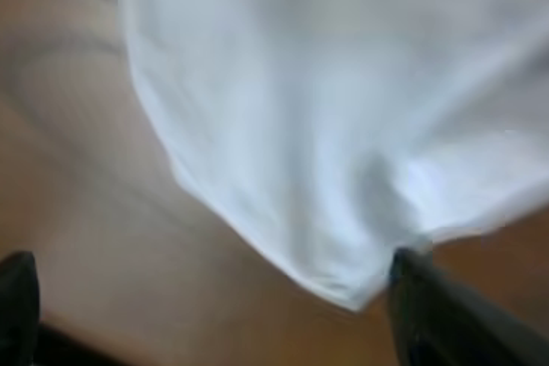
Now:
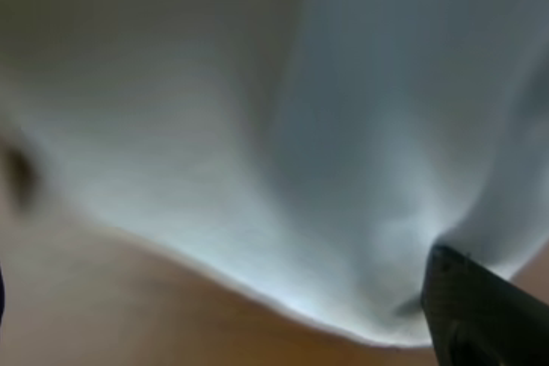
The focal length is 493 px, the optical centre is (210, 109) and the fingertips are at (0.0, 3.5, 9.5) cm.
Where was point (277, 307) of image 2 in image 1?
[279, 269]
